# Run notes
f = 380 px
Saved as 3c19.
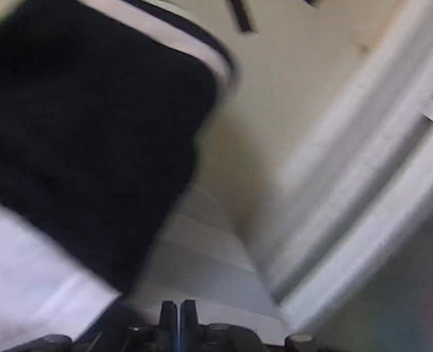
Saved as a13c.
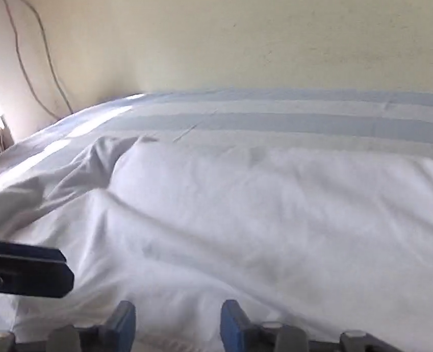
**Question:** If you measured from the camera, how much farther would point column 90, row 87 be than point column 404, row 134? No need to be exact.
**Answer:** Estimated 41 cm.

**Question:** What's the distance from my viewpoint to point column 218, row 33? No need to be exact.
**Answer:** Around 54 cm.

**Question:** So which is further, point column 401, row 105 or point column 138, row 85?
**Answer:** Probably point column 138, row 85.

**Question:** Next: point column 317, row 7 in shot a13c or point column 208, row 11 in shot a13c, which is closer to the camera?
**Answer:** Point column 317, row 7 in shot a13c is closest.

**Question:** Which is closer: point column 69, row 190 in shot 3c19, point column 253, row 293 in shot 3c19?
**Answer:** Point column 69, row 190 in shot 3c19 is the nearer one.

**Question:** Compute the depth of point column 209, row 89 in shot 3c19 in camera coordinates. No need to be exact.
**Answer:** Its depth is about 24 cm.

